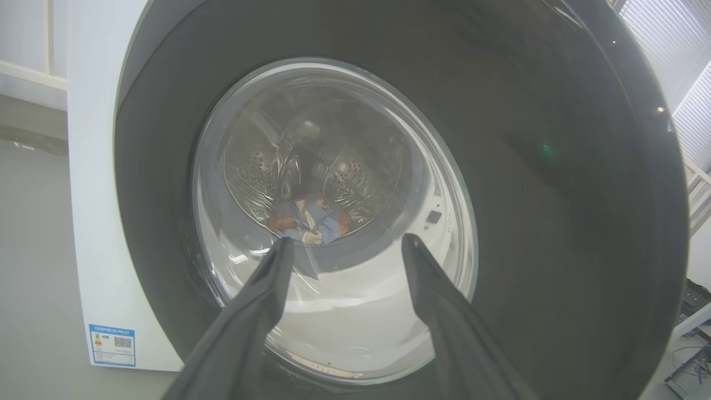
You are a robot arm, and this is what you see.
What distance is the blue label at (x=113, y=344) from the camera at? The z-distance from the camera to the blue label at (x=113, y=344) is 43.2 cm.
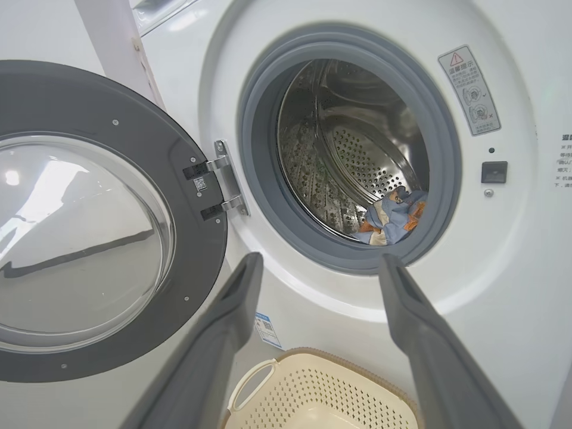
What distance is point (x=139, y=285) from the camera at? The z-distance from the camera to point (x=139, y=285) is 47.1 cm.
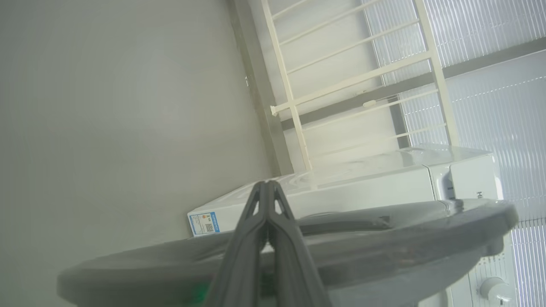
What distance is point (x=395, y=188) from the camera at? The z-distance from the camera to point (x=395, y=188) is 43.0 cm.
